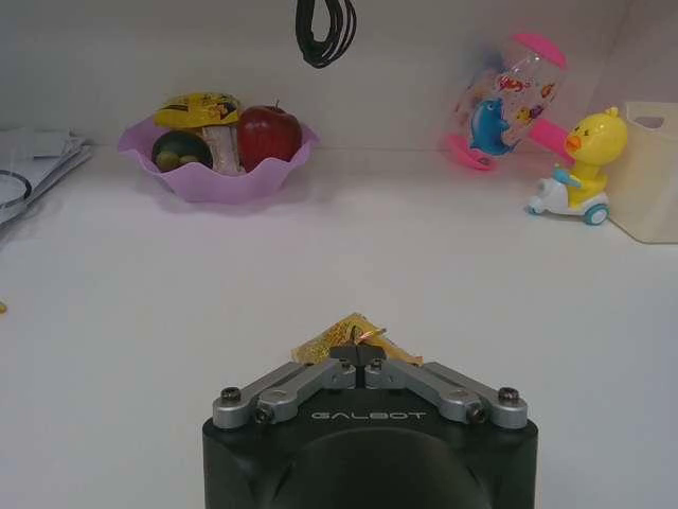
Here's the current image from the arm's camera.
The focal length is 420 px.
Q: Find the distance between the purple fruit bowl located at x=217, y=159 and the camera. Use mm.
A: About 473 millimeters.
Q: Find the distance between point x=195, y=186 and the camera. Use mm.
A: About 416 millimeters.
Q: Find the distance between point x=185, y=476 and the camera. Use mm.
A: About 216 millimeters.
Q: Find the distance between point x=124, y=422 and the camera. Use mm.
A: About 237 millimeters.
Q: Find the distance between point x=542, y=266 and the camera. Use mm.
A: About 391 millimeters.
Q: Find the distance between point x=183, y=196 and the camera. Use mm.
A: About 434 millimeters.
